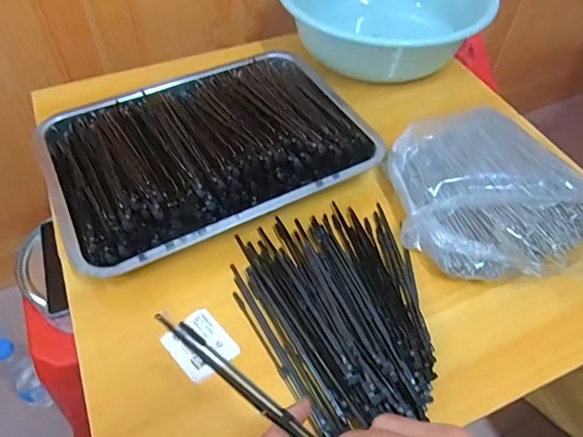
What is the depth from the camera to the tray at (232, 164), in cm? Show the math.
Edges: (52, 212), (350, 108)
Actual size across the line of sight ≈ 36.5 cm
Apparent size = sqrt((350 - 52)^2 + (212 - 108)^2) = 316 px
Focal length ≈ 470 px
Distance from the camera = focal length * actual size / apparent size = 470 * 36.5 / 316 = 54.3 cm
